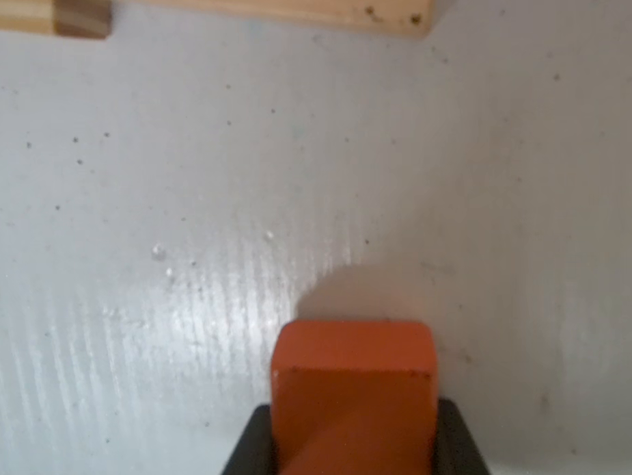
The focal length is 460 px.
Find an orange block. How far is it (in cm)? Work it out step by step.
Position in the image: (352, 370)
Endpoints: (277, 456), (431, 456)
Size in pixels = 431 - 277 = 154 px
Physical size ≈ 2.8 cm
Distance from the camera = focal length * physical size / size in pixels = 460 * 2.8 / 154 = 8.4 cm
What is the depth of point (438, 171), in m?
0.089
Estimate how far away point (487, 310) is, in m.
0.095
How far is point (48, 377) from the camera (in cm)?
10.7
